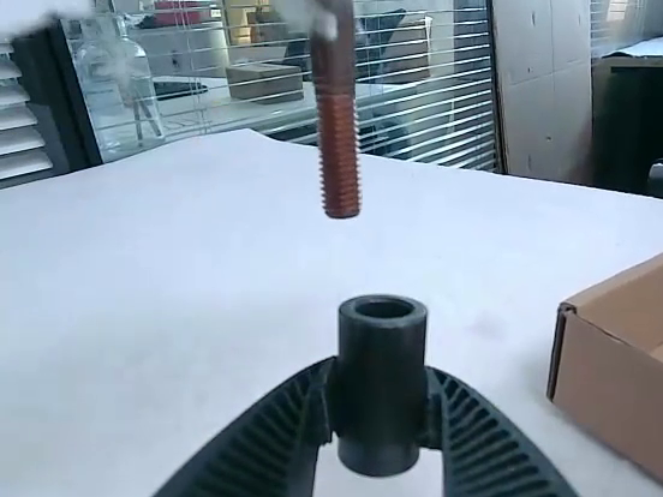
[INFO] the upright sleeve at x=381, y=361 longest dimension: 4 cm.
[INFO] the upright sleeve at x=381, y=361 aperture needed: 2 cm.
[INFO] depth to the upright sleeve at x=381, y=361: 12 cm.
